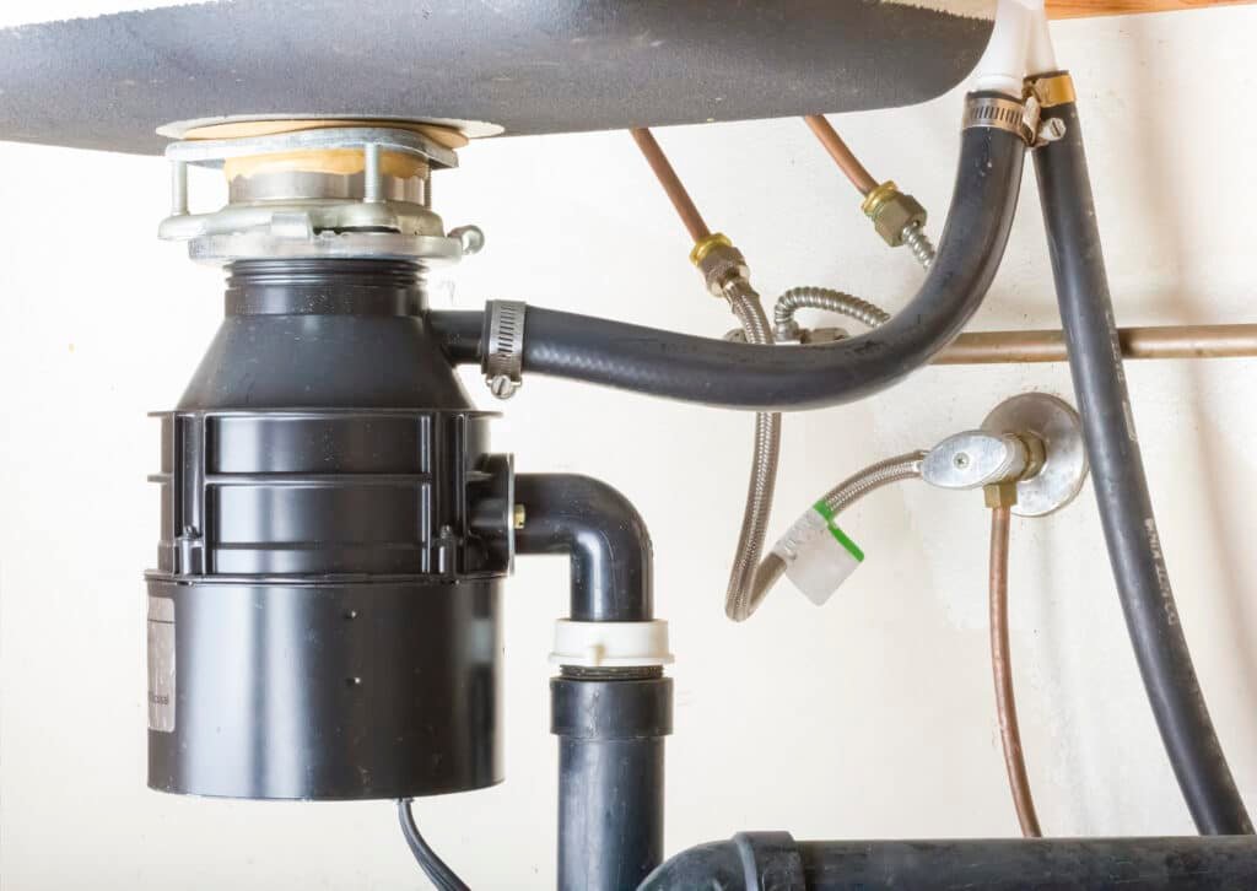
Q1. Depth estimate for the drain pipe elbow seen at (589, 543), please. (Unit: meters)
A1. 1.020 m

Q2. Depth estimate for the black plastic ribbed housing, please. (Unit: meters)
A2. 0.949 m

Q3. Depth estimate for the white plastic nut seen at (610, 643), please. (Unit: meters)
A3. 1.011 m

Q4. Depth estimate for the black drain pipe seen at (603, 696), please. (Unit: meters)
A4. 1.003 m

